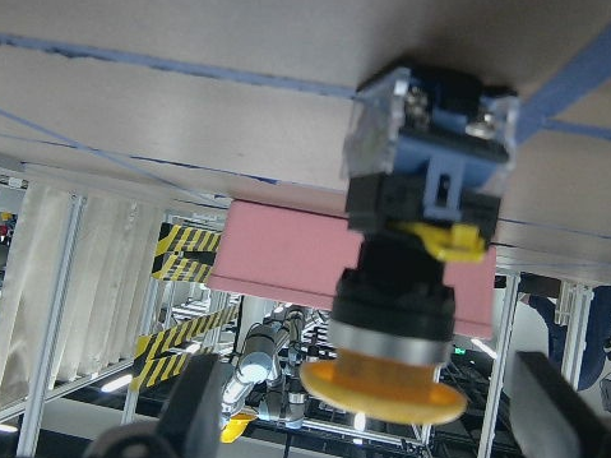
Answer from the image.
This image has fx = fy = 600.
Input: Which is the closer of the two, pixel <148, 72> or pixel <583, 93>?
Output: pixel <583, 93>
Input: Need depth of pixel <299, 89> from the camera.
Output: 170mm
Input: Looking at this photo, what's the depth of pixel <579, 79>?
Output: 122mm
